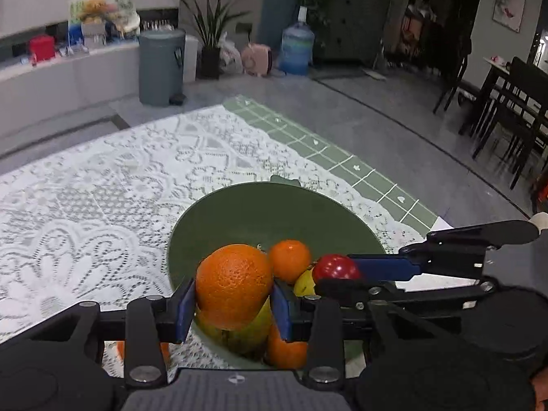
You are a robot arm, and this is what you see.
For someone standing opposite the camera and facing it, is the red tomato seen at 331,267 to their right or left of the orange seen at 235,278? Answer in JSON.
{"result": "left"}

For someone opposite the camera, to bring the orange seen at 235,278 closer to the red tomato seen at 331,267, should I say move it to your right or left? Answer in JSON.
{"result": "left"}

